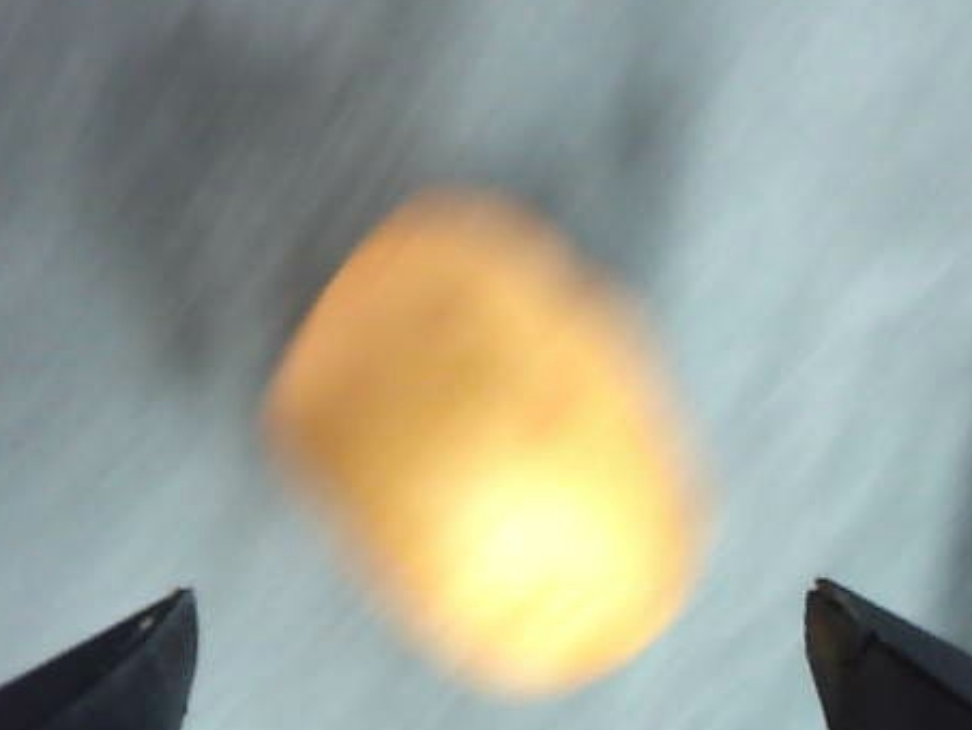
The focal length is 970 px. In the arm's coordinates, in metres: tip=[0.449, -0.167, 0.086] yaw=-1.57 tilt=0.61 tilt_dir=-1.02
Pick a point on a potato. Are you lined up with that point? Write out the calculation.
Potato: pixel (468, 402)
Going straight down, the gripper lands at: (418, 579)
Gap right in the image ≈ 0.005 m
Gap up in the image ≈ 0.028 m
Image right, in the arm's axes = (cos(yaw), sin(yaw)) = (cos(-1.57), sin(-1.57)) = (0.001, -1.000)
Image up, in the arm's axes = (-sin(yaw), cos(yaw)) = (1.000, 0.001)
Move = gap right * image right + gap up * image up = 0.005 * (0.001, -1.000) + 0.028 * (1.000, 0.001) = (0.028, -0.005) m
New position = tip + move = (0.449, -0.167) + (0.028, -0.005) = (0.477, -0.172) m
Distance to move = sqrt(0.028^2 + (-0.005)^2) = 0.028 m
Lined up (within 0.02 m)? 0.028 >= 0.02, so no
